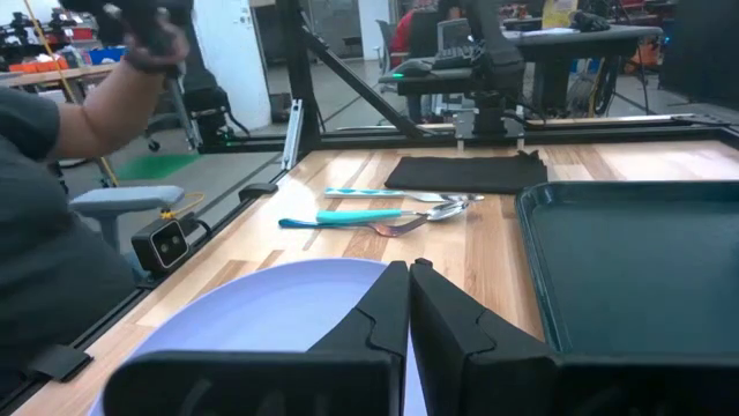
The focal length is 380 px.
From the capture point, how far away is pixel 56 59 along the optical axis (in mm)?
3023

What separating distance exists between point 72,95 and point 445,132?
360.3 centimetres

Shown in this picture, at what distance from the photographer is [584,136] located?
675 mm

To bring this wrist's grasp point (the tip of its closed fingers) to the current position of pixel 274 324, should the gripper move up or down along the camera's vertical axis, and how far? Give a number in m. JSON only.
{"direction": "down", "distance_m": 0.080}

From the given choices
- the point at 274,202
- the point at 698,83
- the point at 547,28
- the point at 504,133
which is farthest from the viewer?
the point at 698,83

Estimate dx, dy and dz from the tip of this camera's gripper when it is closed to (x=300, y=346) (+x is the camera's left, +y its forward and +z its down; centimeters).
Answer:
(6.7, 19.4, 9.1)

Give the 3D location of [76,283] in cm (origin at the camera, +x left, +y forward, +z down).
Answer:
(31.3, 39.6, 7.8)

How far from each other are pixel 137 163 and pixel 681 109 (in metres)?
5.599

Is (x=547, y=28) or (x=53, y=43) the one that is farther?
(x=53, y=43)

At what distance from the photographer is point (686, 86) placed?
397.2 centimetres

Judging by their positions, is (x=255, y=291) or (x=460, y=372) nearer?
(x=460, y=372)

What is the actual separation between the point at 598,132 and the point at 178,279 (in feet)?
2.323

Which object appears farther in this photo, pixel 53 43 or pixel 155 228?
pixel 53 43

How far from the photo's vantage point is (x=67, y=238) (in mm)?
411

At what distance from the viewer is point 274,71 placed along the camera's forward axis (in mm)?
5145

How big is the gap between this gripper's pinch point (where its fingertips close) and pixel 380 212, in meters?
0.376

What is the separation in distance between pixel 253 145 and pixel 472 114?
0.478 meters

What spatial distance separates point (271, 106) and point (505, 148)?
486.9 cm

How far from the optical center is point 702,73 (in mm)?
3741

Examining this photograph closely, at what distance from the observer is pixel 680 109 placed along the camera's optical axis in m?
3.712

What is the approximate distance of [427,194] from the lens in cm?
53.8

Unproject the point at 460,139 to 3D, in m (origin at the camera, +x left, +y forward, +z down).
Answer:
(-0.168, 0.709, -0.134)

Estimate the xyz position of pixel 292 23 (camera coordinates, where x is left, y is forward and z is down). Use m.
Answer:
(0.145, 0.692, -0.345)

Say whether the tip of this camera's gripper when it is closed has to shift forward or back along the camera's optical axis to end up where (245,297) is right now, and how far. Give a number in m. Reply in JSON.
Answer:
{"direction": "forward", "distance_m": 0.225}

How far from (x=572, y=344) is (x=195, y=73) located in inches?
32.07

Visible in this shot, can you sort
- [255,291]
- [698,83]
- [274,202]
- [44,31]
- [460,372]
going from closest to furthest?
[460,372], [255,291], [274,202], [44,31], [698,83]

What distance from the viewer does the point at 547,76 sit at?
46.62 inches
